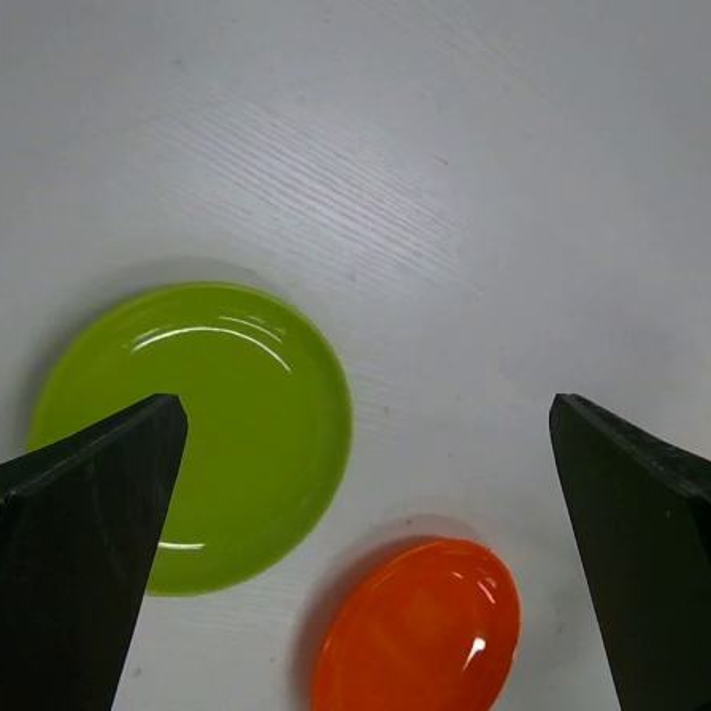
Is the green plate at (254,376) less than 7 centimetres from the gripper's fingertips? -> No
need to line the fingers up with the orange plate at (424,638), which way, left or right? -> right
Would a 3 centimetres advance of the TCP along its approach vector fall short of the orange plate at (424,638)? -> No
